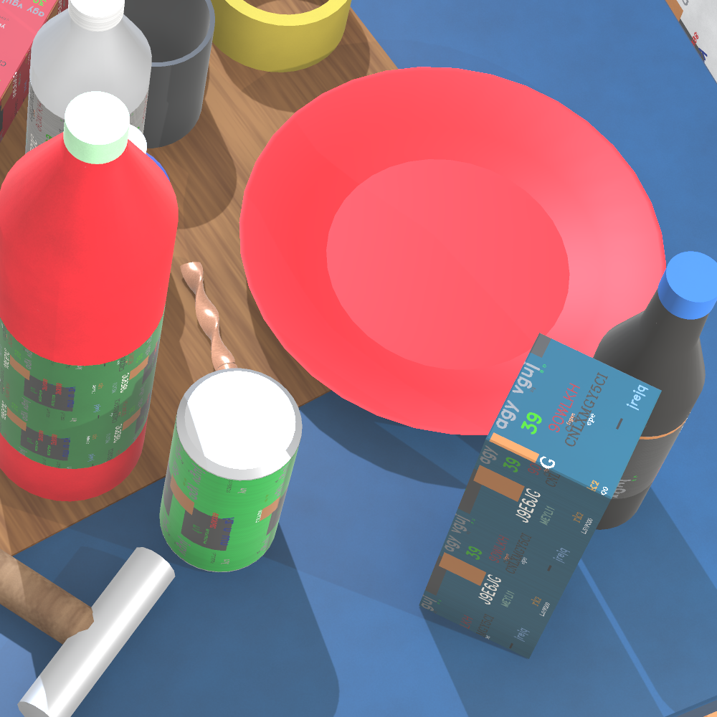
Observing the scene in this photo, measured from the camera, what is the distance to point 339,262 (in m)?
1.530

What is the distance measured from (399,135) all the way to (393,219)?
0.058m

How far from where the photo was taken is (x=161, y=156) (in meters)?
1.554

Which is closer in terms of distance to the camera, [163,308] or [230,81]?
[163,308]

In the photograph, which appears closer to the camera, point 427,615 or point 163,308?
point 163,308

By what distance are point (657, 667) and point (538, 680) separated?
69 mm

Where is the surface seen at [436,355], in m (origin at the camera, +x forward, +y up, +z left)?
(1.508, 0.002, -0.046)

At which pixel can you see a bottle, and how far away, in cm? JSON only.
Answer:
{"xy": [81, 302], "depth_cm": 124.5}

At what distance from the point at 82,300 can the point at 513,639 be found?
333mm

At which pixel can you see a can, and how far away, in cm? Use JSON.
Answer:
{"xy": [229, 469], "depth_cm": 132.2}

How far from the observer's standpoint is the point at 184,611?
141.1cm

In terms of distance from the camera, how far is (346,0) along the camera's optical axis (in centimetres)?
157.2

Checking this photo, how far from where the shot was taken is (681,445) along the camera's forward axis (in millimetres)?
1509

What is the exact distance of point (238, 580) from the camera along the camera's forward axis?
1.425 meters

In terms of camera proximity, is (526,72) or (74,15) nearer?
(74,15)

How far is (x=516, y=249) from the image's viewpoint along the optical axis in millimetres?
1553

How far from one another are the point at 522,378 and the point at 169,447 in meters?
0.262

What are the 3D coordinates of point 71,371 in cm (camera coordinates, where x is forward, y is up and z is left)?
(130.3, -0.6, 14.6)

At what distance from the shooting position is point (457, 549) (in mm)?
1362
